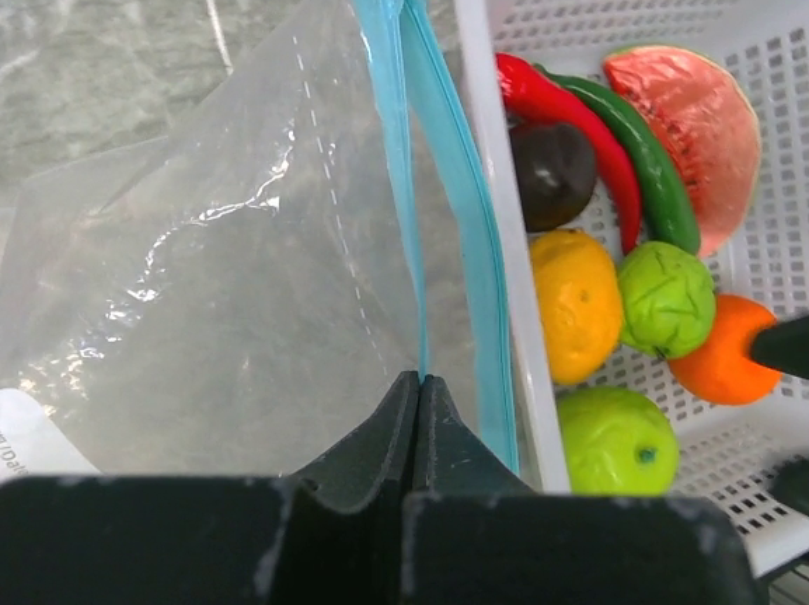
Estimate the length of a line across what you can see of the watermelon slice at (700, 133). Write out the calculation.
Actual size ≈ 12.6 cm
Edges: (655, 46), (743, 216)
Size in pixels = sqrt((743 - 655)^2 + (216 - 46)^2) = 191 px
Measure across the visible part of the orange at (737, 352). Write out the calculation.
Actual size ≈ 7.0 cm
Edges: (703, 398), (769, 311)
Size in pixels = sqrt((769 - 703)^2 + (398 - 311)^2) = 109 px
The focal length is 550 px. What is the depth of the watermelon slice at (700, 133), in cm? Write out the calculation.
Depth = focal length * actual size / size in pixels = 550 * 12.6 / 191 = 36.3 cm
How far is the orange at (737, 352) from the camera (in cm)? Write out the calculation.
Depth = focal length * actual size / size in pixels = 550 * 7.0 / 109 = 35.3 cm
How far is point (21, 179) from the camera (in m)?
0.265
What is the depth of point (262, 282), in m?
0.307
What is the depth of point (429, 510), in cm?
3.3
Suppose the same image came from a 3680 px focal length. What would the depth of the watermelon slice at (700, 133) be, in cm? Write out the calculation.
Depth = focal length * actual size / size in pixels = 3680 * 12.6 / 191 = 242.8 cm
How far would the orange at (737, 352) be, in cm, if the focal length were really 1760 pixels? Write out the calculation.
Depth = focal length * actual size / size in pixels = 1760 * 7.0 / 109 = 113.0 cm
